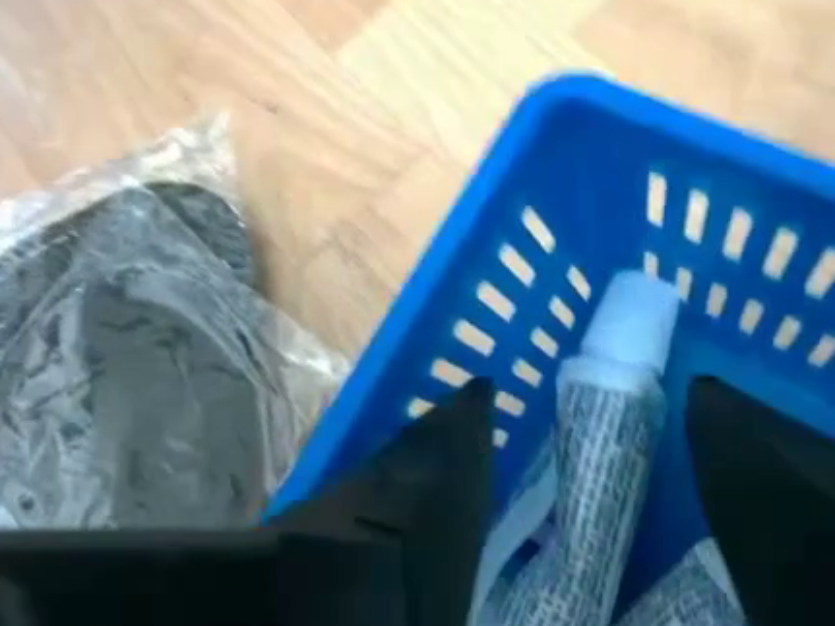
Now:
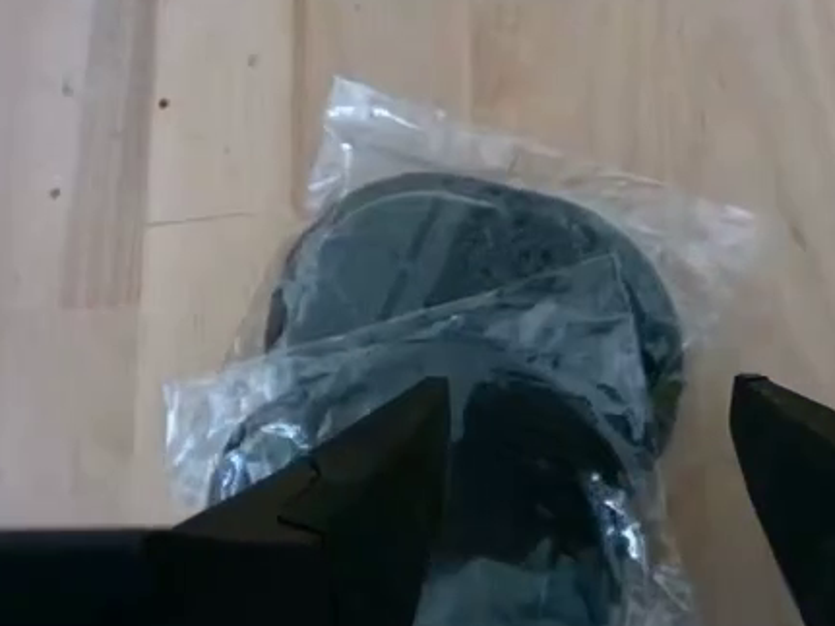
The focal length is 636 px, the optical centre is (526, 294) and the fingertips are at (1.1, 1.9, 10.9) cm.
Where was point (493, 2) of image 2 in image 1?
[28, 134]
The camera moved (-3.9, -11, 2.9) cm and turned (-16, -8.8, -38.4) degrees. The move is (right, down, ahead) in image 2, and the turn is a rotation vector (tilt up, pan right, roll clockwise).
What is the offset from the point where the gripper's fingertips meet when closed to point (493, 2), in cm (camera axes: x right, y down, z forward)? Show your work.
Same point in image 1: (28, 134)
Lens distortion: small
Without the rotation = (28, 134) rotated by (16, 8.8, 38.4) degrees = (367, -323)
Parallax in y = -323 - 2 = -325 px
Pixels from centre = -323 - 294 = -617 px
Depth = (focal length * move down - pixels from centre * move ahead) / parallax = (636 * (-11) - (-617) * 2.9) / (-325) = (-6996 - (-1789.3)) / (-325) = -5206.7 / (-325) = 16.0 cm
Right of the camera = (x - centre x) * depth / focal length = (493 - 526) * 16.0 / 636 = -0.8 cm
Down from the camera = (y - centre y) * depth / focal length = (2 - 294) * 16.0 / 636 = -7.3 cm
From the fingertips = (right, down, depth) - fingertips = (-0.8, -7.3, 16.0) - (1.1, 1.9, 10.9) = (-1.9, -9.2, 5.1) cm
If I closed now, would that point be between the fingertips? no
